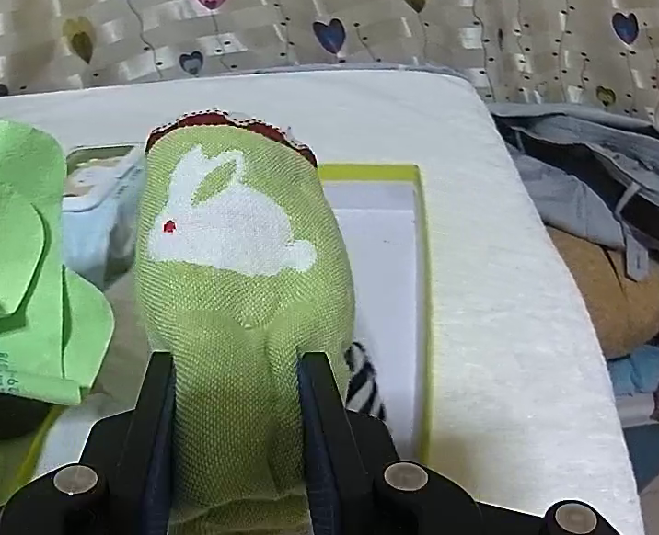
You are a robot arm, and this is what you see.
Input: What's the distance between pixel (121, 448) and pixel (201, 352) in centimetres? Tell me briefly.
Output: Close to 3.0 centimetres.
Input: If you measured straight from pixel (597, 422) to pixel (326, 340) with a ruler, what would you get in centimetres? Tell me briefly.
Output: It comes to 17.8 centimetres.
Input: Depth reading at pixel (348, 417) in centimetres? Tell me briefly.
Output: About 10.0 centimetres.
